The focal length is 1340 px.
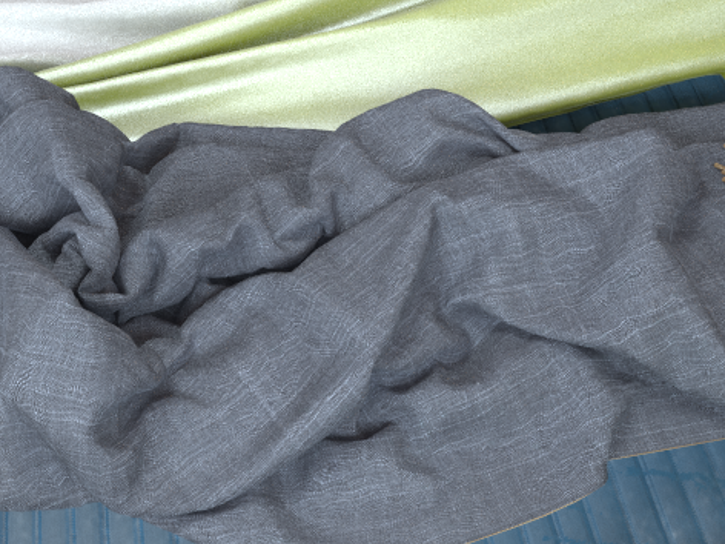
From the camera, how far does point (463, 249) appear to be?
1.10 metres

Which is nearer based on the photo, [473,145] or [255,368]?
[255,368]

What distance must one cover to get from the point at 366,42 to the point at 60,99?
321 millimetres

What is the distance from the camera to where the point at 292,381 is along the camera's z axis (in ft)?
3.39

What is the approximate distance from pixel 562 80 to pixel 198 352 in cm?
44

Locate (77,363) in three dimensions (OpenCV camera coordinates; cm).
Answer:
(-20, 6, 95)

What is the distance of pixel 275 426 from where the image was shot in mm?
1016

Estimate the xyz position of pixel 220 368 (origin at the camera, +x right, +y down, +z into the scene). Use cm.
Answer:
(-11, 7, 103)

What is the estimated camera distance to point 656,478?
3.65 feet

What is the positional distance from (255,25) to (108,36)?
18 centimetres

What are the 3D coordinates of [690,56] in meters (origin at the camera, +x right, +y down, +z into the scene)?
(0.31, -0.20, 1.26)

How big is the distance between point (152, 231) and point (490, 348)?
0.28 metres

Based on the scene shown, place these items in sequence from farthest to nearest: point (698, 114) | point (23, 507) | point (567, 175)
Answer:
1. point (698, 114)
2. point (567, 175)
3. point (23, 507)

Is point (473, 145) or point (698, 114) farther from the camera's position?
point (698, 114)

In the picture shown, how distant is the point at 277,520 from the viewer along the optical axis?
100 centimetres

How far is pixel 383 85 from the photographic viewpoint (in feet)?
4.20

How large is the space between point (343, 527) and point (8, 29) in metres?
0.67

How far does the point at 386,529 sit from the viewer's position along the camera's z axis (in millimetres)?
1014

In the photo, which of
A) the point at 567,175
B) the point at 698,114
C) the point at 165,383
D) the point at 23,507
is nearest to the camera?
the point at 23,507

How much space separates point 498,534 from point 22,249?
0.42 meters

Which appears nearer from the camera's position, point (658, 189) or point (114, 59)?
point (658, 189)

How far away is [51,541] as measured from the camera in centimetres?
111

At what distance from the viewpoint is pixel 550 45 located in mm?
1295
